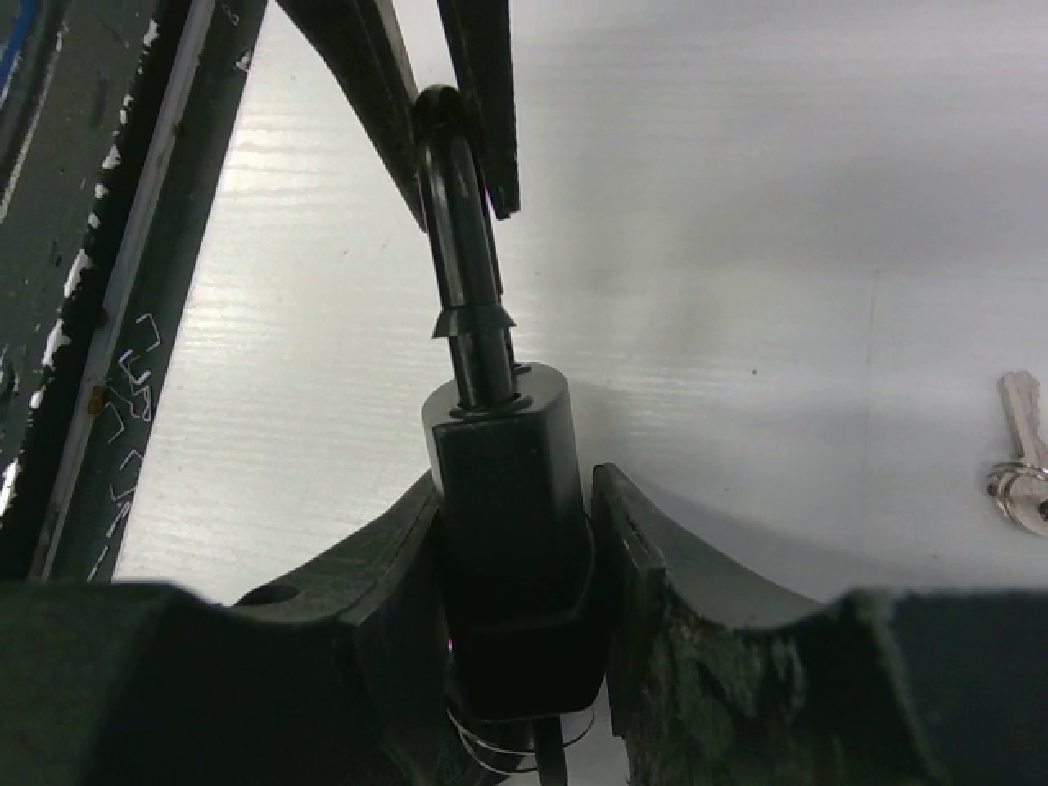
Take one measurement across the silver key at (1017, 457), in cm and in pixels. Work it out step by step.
Real size ≈ 3.3 cm
Opposite edges: (1017, 372), (1017, 524)
Size in pixels = 524 − 372 = 152 px
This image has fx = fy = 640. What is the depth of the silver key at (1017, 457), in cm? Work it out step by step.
Depth = focal length × real size ÷ size in pixels = 640 × 3.3 ÷ 152 = 13.9 cm
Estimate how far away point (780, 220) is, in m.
0.158
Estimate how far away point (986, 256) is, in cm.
14.5
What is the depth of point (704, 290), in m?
0.158
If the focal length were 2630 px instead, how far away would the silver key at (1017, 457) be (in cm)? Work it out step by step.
Depth = focal length × real size ÷ size in pixels = 2630 × 3.3 ÷ 152 = 57.1 cm
